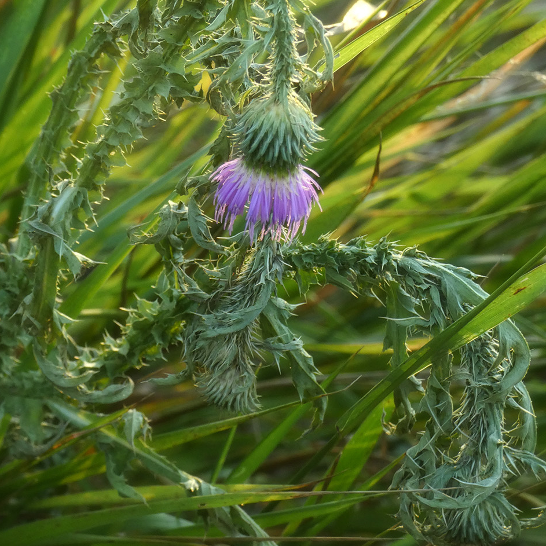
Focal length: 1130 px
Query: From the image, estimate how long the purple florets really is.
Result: Approx. 2.5 cm
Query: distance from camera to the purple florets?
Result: Approx. 27.6 cm
